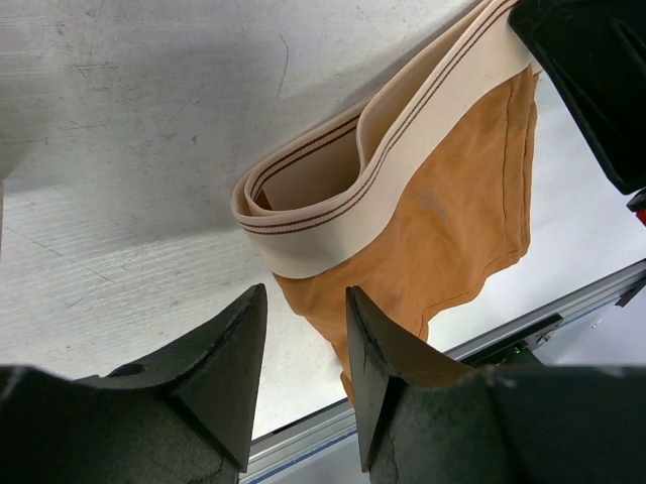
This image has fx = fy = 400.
The spot at (334,281) vs the spot at (510,271): is the first one nearer the camera?
(A) Yes (B) No
A
For the log: distance between the spot at (466,75) and the spot at (334,281)?
(A) 5.4 cm (B) 36.8 cm (C) 10.3 cm (D) 19.5 cm
C
What's the range from the camera to the spot at (277,184)?
(A) 15.6 cm (B) 10.9 cm (C) 22.4 cm (D) 7.6 cm
A
What's the straight distance from the spot at (625,412) over to the spot at (250,363)?
(A) 3.8 cm (B) 9.6 cm (C) 2.4 cm (D) 6.1 cm
B
